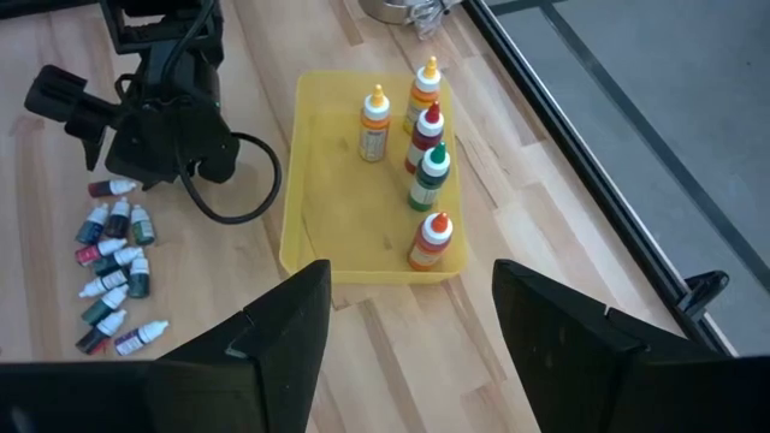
(1) How far left/right must the TCP travel to sit in line with the yellow plastic tray near column 331, row 205?
Solution: 7.3 cm left.
(2) Along the tool's pointing axis, how far past the tip is the yellow plastic tray near column 331, row 205?
Solution: 35.2 cm.
